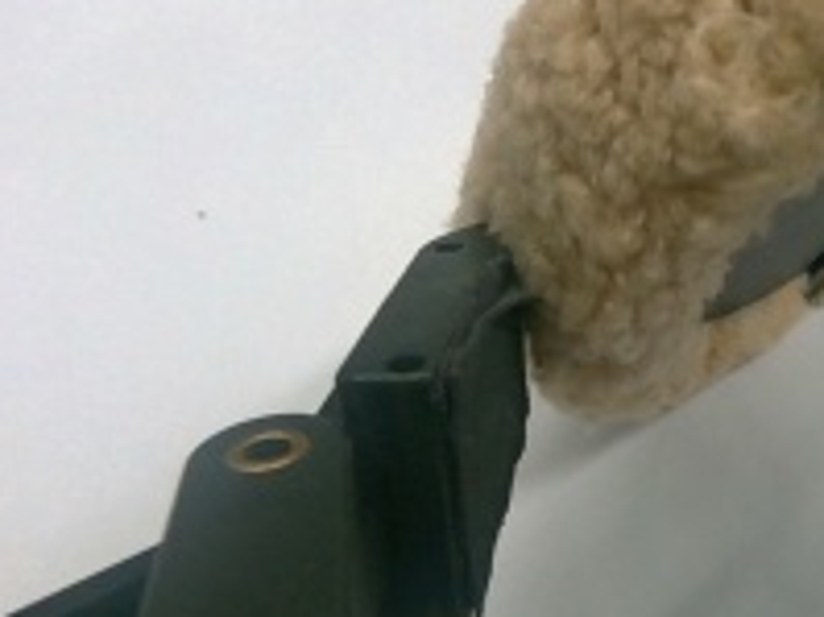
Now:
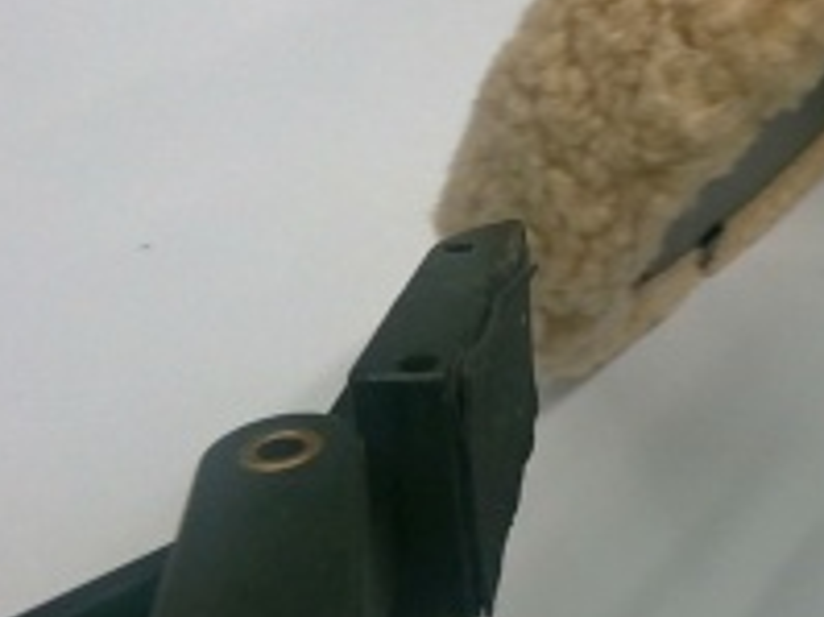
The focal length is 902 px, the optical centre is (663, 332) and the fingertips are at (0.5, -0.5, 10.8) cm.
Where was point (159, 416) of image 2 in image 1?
[194, 409]
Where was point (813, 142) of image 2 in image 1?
out of view
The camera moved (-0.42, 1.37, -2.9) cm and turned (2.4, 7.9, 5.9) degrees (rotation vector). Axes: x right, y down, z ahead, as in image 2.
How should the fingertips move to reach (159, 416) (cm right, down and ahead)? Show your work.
Match in image 1: (194, 409)
Lens distortion: small
Without the rotation = (194, 409) rotated by (-2.4, -7.9, -5.9) degrees = (33, 515)
Disparity in x = 33 − 159 = -126 px
Pixels from centre = 33 − 663 = -630 px
Depth = (focal length × move right − pixels from centre × move ahead) / disparity = (902 × (-0.42) − (-630) × (-2.9)) / (-126) = (-378.84 − 1827) / (-126) = -2205.84 / (-126) = 17.5 cm
Right of the camera = (x − centre x) × depth / focal length = (159 − 663) × 17.5 / 902 = -9.8 cm
Down from the camera = (y − centre y) × depth / focal length = (416 − 332) × 17.5 / 902 = 1.6 cm
Offset = (right, down, depth) − fingertips = (-9.8, 1.6, 17.5) − (0.5, -0.5, 10.8) = (-10.3, 2.1, 6.7) cm
If I closed now, would that point be between the fingertips? no
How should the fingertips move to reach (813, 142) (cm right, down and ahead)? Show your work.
Match in image 1: out of view, so can't triangulate
Depth by eye ≈ 22.4 cm
Right of the camera = (x − centre x) × depth / focal length = (813 − 663) × 22.4 / 902 = 3.7 cm
Down from the camera = (y − centre y) × depth / focal length = (142 − 332) × 22.4 / 902 = -4.7 cm
Offset = (right, down, depth) − fingertips = (3.7, -4.7, 22.4) − (0.5, -0.5, 10.8) = (3.2, -4.2, 11.6) cm
If I closed now, would that point be between the fingertips? no
